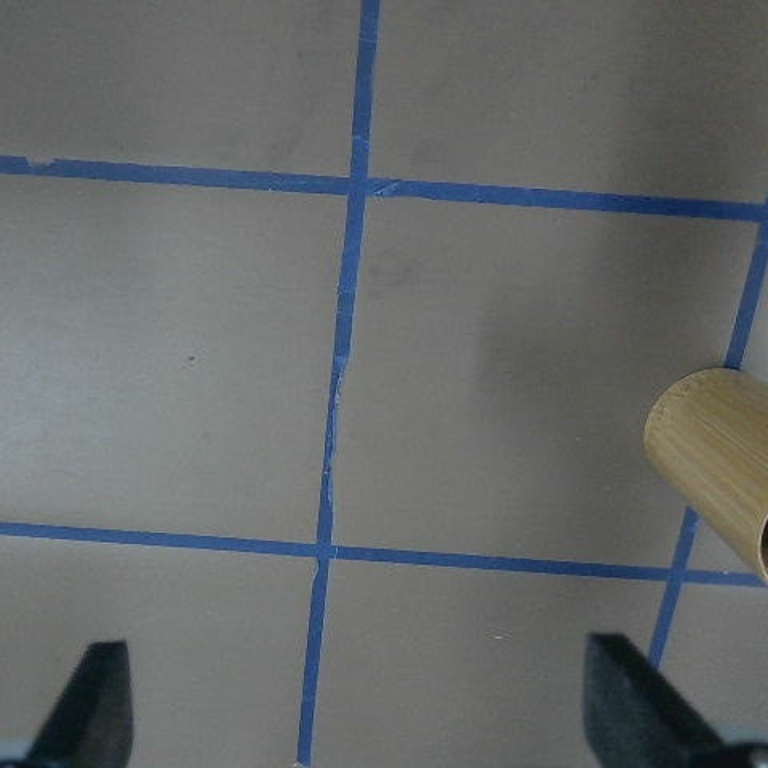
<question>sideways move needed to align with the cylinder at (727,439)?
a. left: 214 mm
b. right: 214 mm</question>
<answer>b</answer>
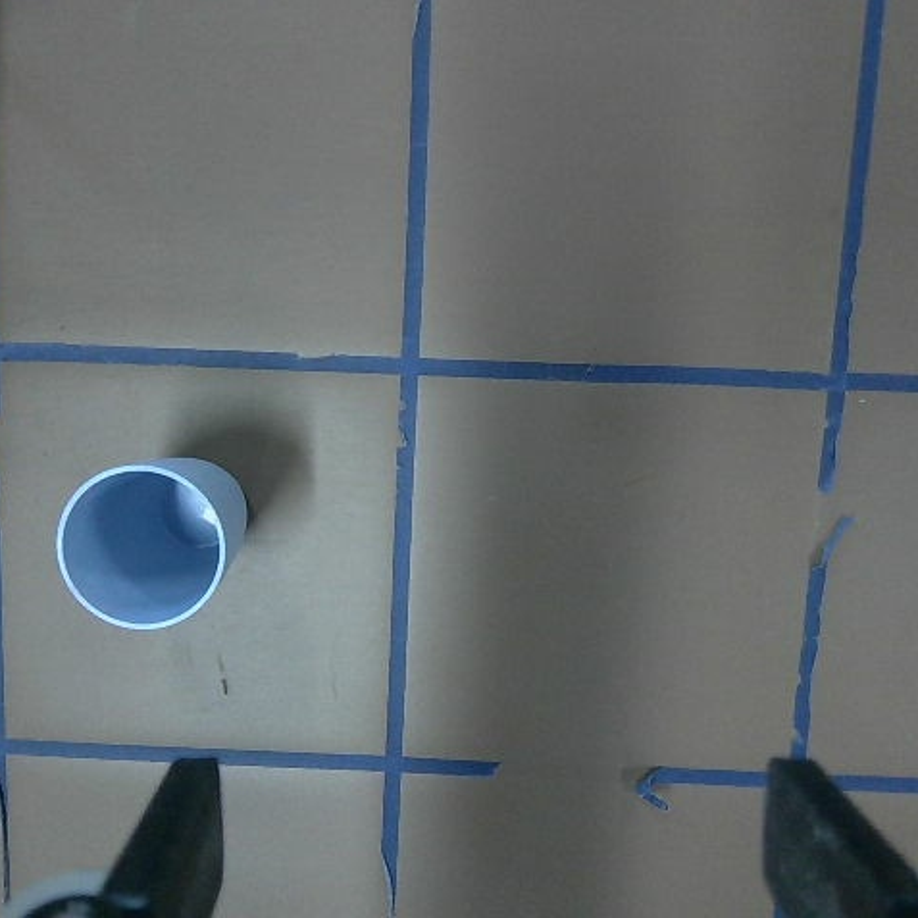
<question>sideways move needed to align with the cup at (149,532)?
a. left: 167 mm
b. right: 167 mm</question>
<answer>a</answer>
